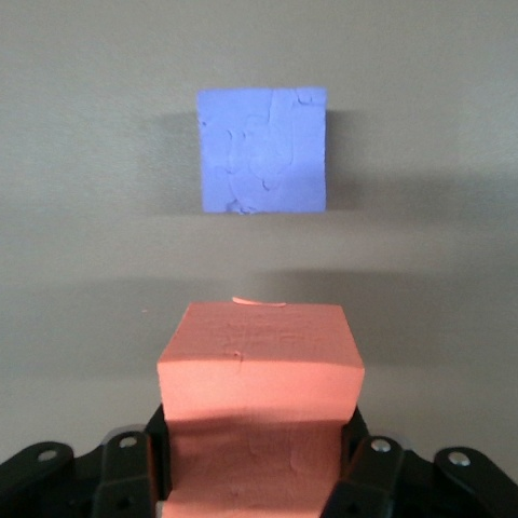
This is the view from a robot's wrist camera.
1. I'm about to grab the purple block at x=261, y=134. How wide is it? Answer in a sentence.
The breadth of the purple block at x=261, y=134 is about 0.059 metres.
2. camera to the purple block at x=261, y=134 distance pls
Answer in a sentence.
The depth at the purple block at x=261, y=134 is 0.199 metres.
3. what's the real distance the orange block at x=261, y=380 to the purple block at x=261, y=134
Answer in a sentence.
The vector from the orange block at x=261, y=380 to the purple block at x=261, y=134 has a length of 0.122 metres.
